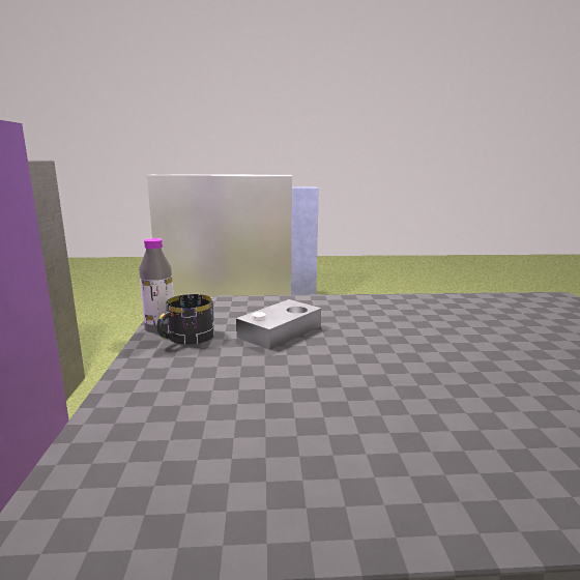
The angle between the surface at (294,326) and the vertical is 0°.
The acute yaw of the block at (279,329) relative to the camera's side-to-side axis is 50°.
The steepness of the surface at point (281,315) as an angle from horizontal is 1°.
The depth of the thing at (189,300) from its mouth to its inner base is 6.0 cm.
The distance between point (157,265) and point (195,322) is 12.2 cm.
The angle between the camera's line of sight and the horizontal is 17°.
